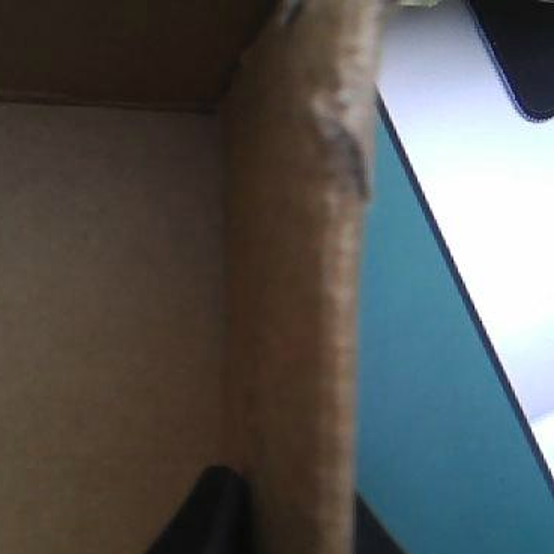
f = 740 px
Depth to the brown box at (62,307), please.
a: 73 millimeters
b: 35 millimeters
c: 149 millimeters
c: 149 millimeters
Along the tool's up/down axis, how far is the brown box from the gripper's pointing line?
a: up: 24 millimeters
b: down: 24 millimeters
a: up: 24 millimeters
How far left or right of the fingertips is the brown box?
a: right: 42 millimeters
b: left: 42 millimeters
b: left: 42 millimeters
